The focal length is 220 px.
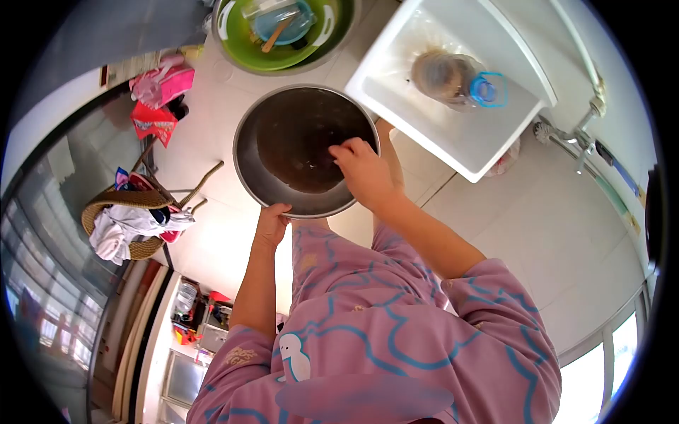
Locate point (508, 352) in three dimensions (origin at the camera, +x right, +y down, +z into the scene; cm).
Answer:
(17.3, 13.0, 12.5)

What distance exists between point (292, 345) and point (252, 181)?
345mm

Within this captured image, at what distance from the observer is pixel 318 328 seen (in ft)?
0.708

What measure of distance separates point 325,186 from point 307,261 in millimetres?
198

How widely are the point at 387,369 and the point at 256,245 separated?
1.185ft

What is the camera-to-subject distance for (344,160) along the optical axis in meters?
0.353

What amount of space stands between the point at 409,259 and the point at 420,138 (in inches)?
11.92

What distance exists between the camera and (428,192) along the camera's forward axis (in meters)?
1.172

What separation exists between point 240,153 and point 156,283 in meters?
2.521

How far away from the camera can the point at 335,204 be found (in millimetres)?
501

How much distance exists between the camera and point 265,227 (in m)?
0.442

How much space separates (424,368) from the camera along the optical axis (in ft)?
0.473

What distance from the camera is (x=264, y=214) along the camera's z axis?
0.448 meters

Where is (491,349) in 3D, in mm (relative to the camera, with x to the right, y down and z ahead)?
(157, 127, 138)

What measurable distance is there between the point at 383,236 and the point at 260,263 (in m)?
0.324

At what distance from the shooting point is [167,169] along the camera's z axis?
1014 millimetres

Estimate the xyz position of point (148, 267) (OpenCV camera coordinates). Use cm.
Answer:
(-243.0, 65.0, 208.8)

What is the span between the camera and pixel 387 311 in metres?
0.229
